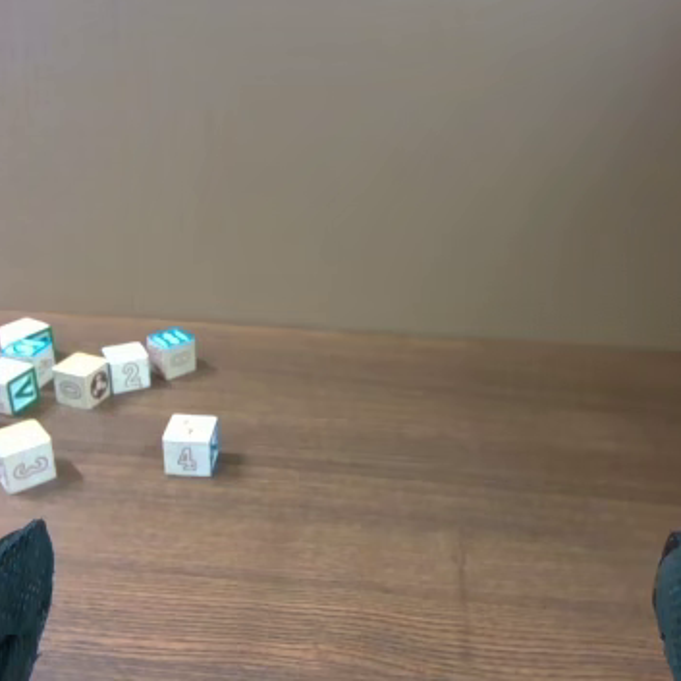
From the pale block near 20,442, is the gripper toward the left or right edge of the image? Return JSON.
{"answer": "right"}
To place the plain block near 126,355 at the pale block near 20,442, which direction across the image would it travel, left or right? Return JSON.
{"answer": "left"}
